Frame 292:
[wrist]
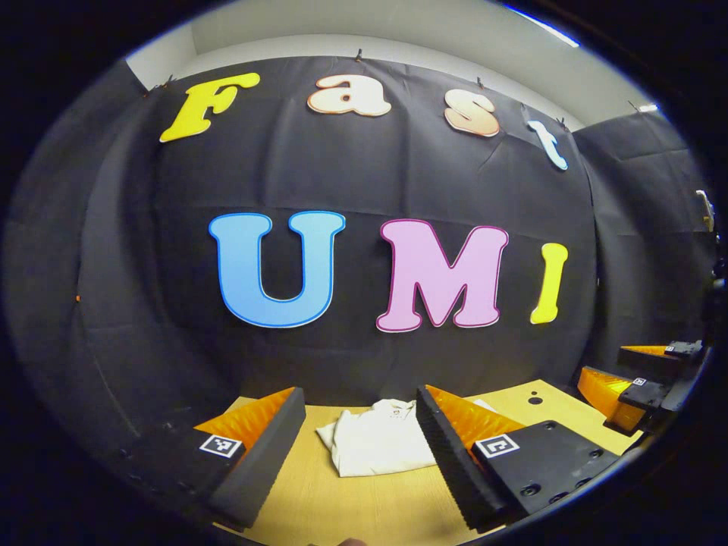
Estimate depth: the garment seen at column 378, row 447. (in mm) Approx. 444 millimeters.
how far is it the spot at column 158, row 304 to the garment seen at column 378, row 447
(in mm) Approx. 744 millimeters.
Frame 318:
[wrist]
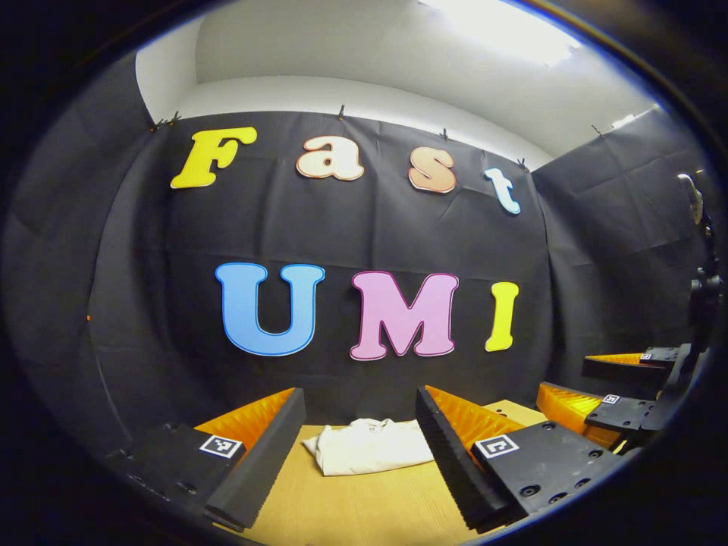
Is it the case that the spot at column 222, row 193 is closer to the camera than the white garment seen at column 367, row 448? No.
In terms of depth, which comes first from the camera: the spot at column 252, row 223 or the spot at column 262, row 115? The spot at column 252, row 223.
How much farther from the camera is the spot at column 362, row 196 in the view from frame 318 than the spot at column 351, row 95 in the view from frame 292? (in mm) 257 millimeters.
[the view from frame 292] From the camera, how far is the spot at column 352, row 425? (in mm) Approx. 529 millimeters.
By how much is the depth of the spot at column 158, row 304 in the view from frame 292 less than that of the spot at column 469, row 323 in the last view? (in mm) 268 millimeters.
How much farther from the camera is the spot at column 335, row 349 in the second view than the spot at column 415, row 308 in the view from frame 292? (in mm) 121 millimeters.
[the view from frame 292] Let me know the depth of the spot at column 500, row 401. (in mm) Approx. 598 millimeters.
